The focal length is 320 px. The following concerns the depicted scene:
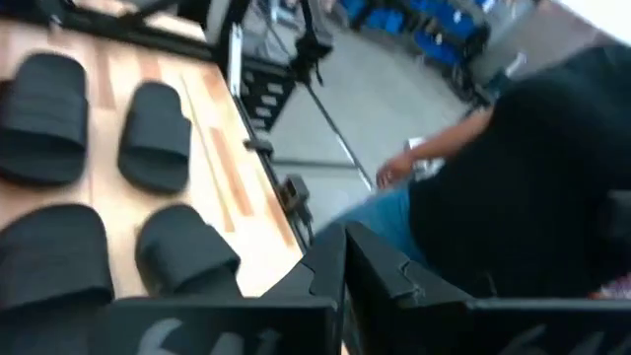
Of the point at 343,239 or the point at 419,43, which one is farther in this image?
the point at 419,43

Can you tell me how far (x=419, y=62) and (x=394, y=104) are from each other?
7.750 ft

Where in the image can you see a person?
[512, 168]

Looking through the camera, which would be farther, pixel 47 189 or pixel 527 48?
pixel 527 48

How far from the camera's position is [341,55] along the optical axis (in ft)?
14.278

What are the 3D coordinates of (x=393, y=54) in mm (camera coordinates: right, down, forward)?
(1344, -2214, 5603)

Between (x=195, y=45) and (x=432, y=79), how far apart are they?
5456 millimetres

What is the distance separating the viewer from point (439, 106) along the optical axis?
502.0 cm

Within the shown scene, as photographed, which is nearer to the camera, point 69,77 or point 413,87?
point 69,77

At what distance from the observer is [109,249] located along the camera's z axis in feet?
1.227

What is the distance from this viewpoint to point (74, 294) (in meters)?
0.294

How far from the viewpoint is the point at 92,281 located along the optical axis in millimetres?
286

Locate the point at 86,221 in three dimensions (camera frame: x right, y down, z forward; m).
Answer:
(-0.251, 0.044, 0.343)

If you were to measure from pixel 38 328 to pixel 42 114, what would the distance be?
0.850 feet

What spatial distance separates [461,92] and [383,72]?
157.5 cm

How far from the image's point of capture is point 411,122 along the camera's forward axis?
12.959ft

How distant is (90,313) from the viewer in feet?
0.981

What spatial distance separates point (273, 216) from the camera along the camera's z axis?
1.791 feet
